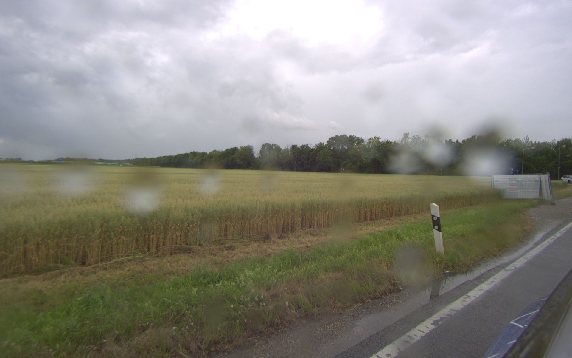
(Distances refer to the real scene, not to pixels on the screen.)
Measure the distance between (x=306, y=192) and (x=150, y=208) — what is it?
6197mm

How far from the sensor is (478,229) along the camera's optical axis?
712cm

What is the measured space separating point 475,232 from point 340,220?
14.1 ft

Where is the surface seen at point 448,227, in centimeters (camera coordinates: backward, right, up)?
(-775, 436, -130)

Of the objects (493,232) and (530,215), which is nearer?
(493,232)

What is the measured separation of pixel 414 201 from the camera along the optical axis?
532 inches

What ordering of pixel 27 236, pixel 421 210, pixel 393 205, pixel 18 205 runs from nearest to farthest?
pixel 27 236
pixel 18 205
pixel 393 205
pixel 421 210

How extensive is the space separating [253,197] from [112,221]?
4.51 metres

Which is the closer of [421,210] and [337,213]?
[337,213]

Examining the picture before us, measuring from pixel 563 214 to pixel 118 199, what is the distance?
16.8 metres

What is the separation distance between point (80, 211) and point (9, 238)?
116 cm

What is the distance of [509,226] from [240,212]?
728 centimetres

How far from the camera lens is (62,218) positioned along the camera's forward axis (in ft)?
17.8

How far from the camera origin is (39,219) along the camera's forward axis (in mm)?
5390

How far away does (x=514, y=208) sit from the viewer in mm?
13594

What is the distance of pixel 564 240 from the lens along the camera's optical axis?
7.03 metres

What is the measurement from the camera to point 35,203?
23.7 ft

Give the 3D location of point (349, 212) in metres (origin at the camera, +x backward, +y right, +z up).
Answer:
(-10.79, 2.46, -1.29)

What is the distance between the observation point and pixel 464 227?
749cm

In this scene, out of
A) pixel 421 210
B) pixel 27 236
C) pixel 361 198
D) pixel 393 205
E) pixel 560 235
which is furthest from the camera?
pixel 421 210

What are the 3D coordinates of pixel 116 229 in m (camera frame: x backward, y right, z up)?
(-5.79, -3.25, -1.01)

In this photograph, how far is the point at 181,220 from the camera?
6.61m
